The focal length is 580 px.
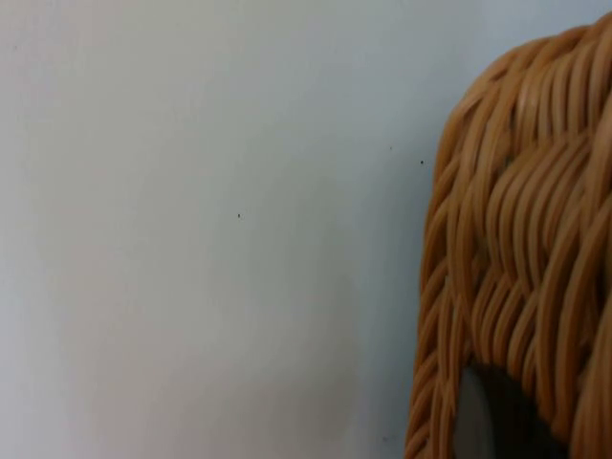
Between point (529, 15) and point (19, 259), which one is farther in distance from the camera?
point (529, 15)

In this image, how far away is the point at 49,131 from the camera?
0.165 metres

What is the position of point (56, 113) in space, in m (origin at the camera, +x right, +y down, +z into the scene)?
(-0.071, -0.035, 0.166)

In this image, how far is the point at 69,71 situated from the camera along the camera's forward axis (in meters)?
0.165

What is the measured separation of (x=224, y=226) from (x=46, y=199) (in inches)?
2.38

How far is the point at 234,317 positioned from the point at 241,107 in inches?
3.07

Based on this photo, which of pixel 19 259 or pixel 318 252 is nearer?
pixel 19 259

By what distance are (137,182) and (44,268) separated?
3.7cm

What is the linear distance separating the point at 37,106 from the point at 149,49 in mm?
37

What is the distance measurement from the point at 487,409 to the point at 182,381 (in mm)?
141

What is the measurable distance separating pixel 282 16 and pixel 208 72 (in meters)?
0.035

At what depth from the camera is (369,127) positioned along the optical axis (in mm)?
242

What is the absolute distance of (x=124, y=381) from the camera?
0.659 ft

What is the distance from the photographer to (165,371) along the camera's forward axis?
0.211m

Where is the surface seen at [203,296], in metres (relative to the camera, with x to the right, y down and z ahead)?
(-0.038, 0.020, 0.211)

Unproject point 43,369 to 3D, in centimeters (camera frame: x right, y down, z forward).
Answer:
(-8.1, 4.0, 18.1)

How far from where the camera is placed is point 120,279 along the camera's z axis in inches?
7.49

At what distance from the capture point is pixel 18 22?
0.153 m

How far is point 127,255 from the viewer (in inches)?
7.43

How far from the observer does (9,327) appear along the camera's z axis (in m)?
0.171

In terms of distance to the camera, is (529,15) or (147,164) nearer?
(147,164)
